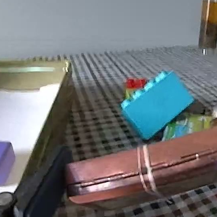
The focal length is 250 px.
<question>What's the range from the camera to the gold tin tray at column 53, row 121 (mm)?</question>
<answer>210 mm</answer>
<question>Give the depth of the spot at column 41, row 191 relative to the camera. Give it in mm.</question>
<answer>87 mm</answer>
<question>What is the distance between the camera and the spot at column 50, row 176 (mm)?</question>
<answer>95 mm</answer>
<question>How far away does the spot at column 78, row 67 sit from the point where this was shot (mm)?</question>
<answer>473 mm</answer>
<question>How far back is the spot at column 70, row 52 relative to the spot at column 5, row 22, as seen by the camera (mm)?</question>
<answer>75 mm</answer>
